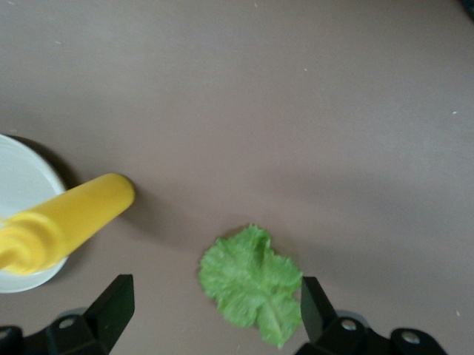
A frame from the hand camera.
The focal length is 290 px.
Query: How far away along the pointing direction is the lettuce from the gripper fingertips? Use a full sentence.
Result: Counting only the direction the gripper points, the lettuce is ahead of the jaw tips by 0.174 metres.
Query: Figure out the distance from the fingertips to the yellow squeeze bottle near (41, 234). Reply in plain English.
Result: Straight-line range from the fingertips to the yellow squeeze bottle: 0.134 metres.
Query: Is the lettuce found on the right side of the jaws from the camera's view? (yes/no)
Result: yes
